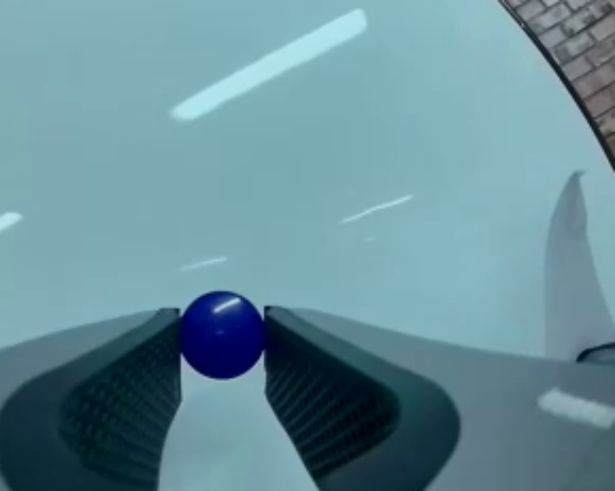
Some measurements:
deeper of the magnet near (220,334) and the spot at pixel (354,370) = The magnet near (220,334).
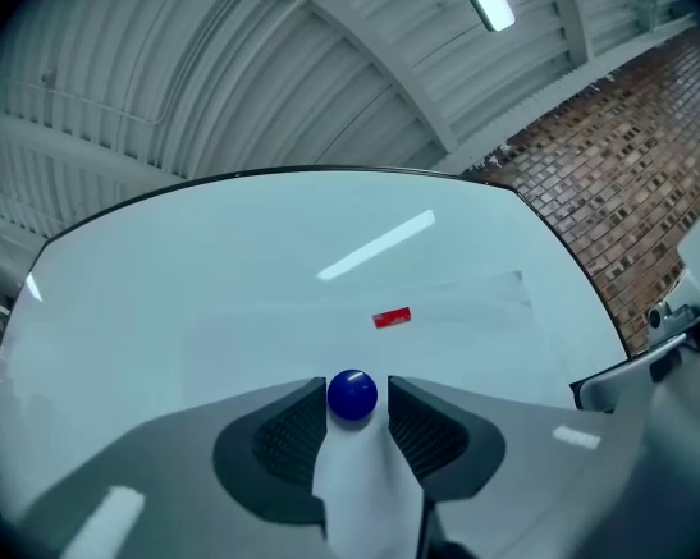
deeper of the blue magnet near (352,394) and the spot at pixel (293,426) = The blue magnet near (352,394).
